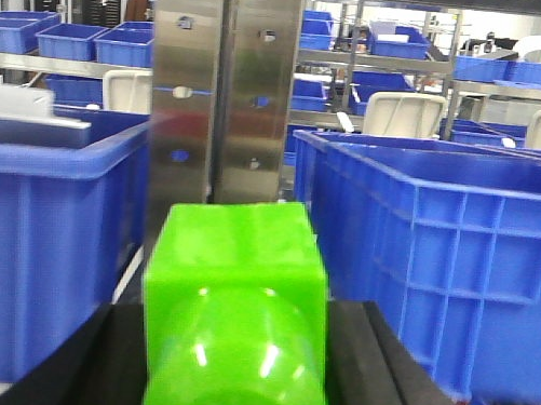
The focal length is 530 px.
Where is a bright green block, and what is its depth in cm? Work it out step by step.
Pixel: (237, 282)
Edges: (147, 336), (325, 336)
Apparent span = 325 − 147 = 178 px
Physical span ≈ 3.0 cm
Depth = focal length × physical span / apparent span = 530 × 3.0 / 178 = 8.9 cm
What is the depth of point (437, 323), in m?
0.38
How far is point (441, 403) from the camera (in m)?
0.08
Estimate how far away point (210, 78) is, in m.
0.42
